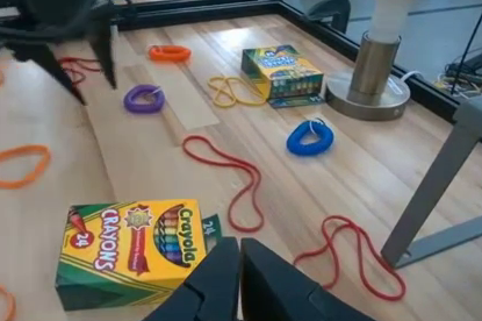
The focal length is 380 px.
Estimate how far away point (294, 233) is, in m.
0.303
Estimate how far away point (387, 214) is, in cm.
32.1
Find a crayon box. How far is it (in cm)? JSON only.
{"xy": [132, 242], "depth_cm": 25.6}
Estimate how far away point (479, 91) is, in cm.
224.1
